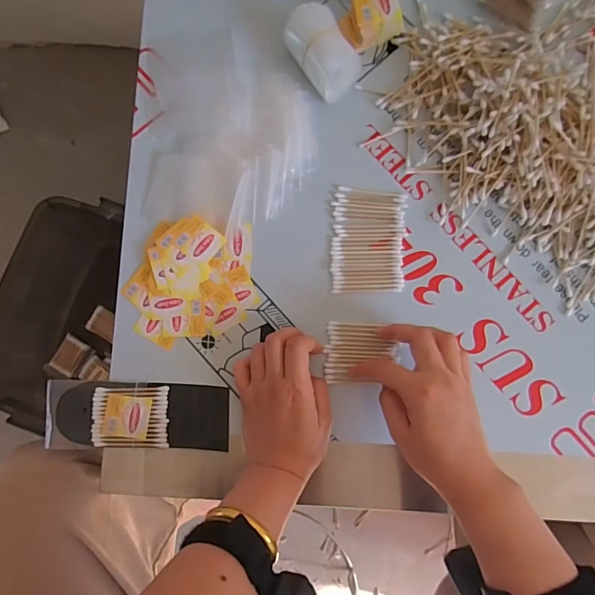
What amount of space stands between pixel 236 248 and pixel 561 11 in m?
0.440

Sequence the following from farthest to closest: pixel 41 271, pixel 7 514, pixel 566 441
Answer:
pixel 41 271 > pixel 566 441 > pixel 7 514

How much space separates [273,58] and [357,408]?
38.0cm

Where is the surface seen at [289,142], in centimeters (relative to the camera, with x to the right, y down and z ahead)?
(-0.9, -15.8, 43.1)

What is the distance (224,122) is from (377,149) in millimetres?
162

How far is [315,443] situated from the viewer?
366mm

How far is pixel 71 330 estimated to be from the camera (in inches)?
34.12

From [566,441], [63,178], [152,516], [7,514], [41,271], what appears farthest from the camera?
[63,178]

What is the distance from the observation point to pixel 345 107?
1.473 ft

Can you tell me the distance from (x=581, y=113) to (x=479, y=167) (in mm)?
97

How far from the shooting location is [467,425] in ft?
1.110

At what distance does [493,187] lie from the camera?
429mm

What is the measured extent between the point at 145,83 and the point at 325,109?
195 mm

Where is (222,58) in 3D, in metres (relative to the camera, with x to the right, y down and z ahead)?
(-0.079, -0.251, 0.444)

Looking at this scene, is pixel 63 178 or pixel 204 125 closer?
pixel 204 125

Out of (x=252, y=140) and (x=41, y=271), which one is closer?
(x=252, y=140)

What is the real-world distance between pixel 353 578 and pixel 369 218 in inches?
29.43

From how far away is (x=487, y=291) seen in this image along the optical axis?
1.426ft

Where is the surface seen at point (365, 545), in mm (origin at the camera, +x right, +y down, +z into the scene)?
(137, 499, 831)

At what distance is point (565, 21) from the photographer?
18.50 inches

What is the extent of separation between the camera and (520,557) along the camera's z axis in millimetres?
288

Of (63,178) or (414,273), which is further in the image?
(63,178)

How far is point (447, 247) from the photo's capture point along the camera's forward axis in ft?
1.439
